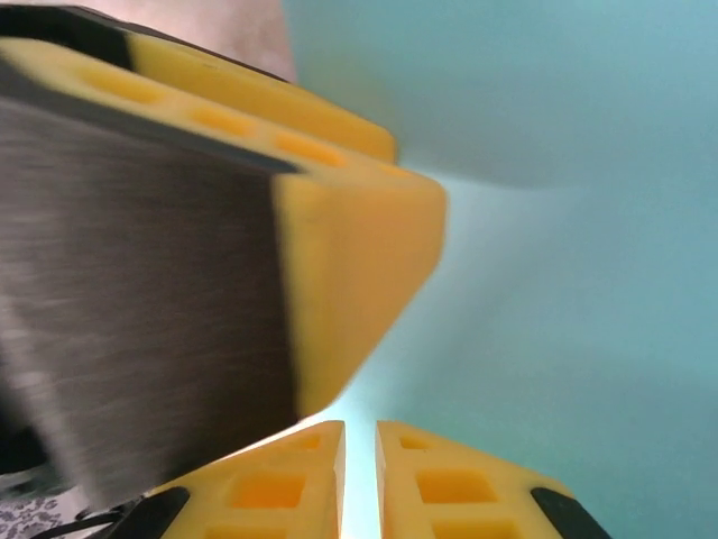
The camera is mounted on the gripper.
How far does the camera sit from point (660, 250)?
About 0.074 metres.
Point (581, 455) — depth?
About 0.090 metres.
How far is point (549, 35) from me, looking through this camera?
About 0.079 metres.
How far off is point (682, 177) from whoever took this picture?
About 0.070 metres.
